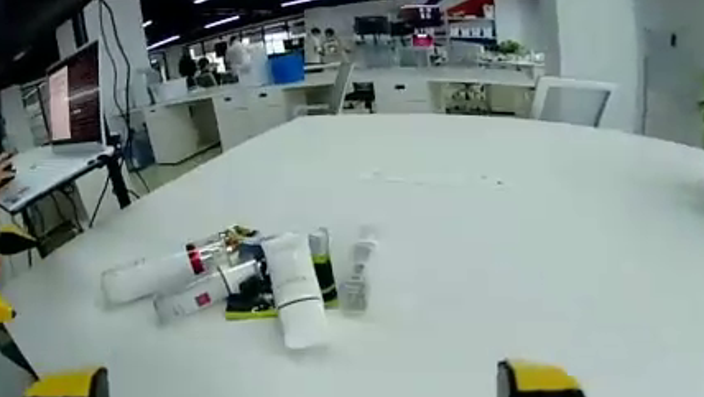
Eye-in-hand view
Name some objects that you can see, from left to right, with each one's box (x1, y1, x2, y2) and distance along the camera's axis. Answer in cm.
- computer monitor: [48, 41, 105, 148]; 63.9 cm
- white squeeze tube: [100, 226, 252, 305]; 37.6 cm
- white cylindrical bottle: [100, 252, 206, 305]; 37.6 cm
- white cylindrical bottle: [155, 260, 260, 323]; 35.3 cm
- black and yellow pouch: [225, 244, 339, 321]; 35.7 cm
- white squeeze tube: [262, 234, 329, 349]; 30.6 cm
- blue box: [268, 51, 304, 84]; 289.5 cm
- white chair: [294, 61, 354, 119]; 222.5 cm
- clear plastic bottle: [339, 226, 378, 315]; 31.3 cm
- computer monitor: [354, 15, 390, 36]; 478.8 cm
- computer monitor: [400, 5, 444, 30]; 417.9 cm
- white chair: [400, 46, 431, 68]; 394.2 cm
- white chair: [447, 41, 479, 66]; 410.8 cm
- white chair: [531, 76, 615, 127]; 87.3 cm

